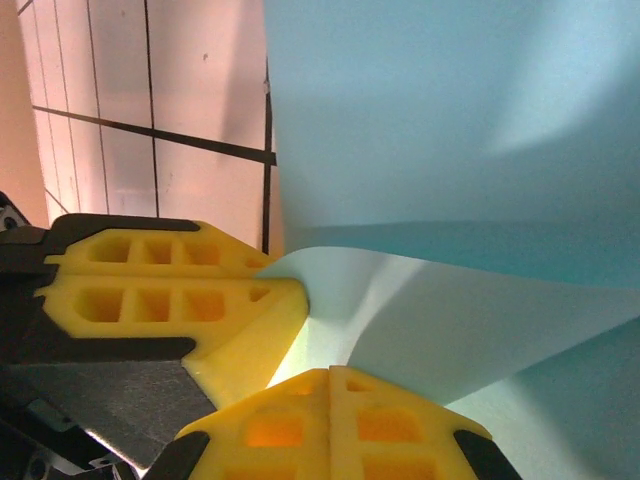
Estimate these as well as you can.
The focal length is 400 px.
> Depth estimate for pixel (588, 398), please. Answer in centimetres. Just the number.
6
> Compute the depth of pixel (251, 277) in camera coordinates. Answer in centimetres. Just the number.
11
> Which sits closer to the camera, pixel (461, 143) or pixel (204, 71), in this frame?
pixel (461, 143)
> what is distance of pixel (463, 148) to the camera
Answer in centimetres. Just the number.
8
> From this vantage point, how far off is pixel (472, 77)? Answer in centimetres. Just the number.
7
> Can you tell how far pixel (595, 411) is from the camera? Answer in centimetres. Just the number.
6
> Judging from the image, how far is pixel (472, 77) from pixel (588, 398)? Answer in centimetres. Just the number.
6
